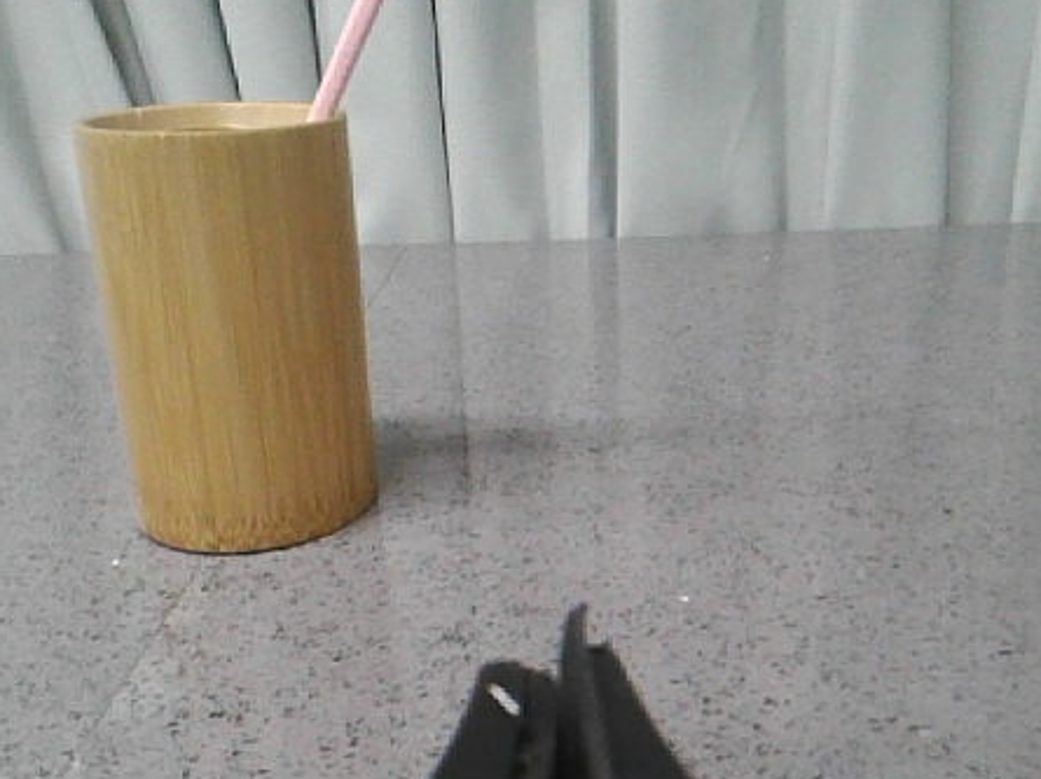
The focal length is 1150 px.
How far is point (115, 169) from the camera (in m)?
0.327
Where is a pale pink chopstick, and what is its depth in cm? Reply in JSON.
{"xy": [366, 1], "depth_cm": 34.2}
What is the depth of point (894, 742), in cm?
26.7
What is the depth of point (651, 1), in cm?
70.0
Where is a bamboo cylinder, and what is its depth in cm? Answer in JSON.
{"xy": [232, 328], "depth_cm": 34.0}
